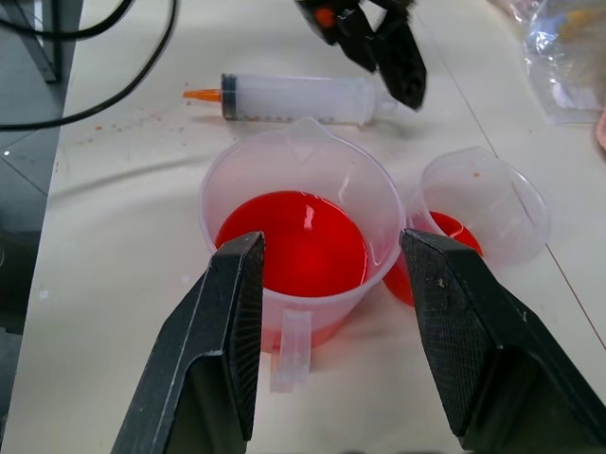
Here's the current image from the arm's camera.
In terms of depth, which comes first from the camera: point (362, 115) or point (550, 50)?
Point (362, 115).
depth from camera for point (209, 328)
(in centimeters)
6.1 cm.
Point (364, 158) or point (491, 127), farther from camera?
Point (491, 127).
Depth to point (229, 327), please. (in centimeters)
6.1 cm.
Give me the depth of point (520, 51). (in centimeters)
45.4 cm.
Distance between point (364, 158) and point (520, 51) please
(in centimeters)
38.6 cm.
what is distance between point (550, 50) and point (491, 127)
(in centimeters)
15.6 cm.
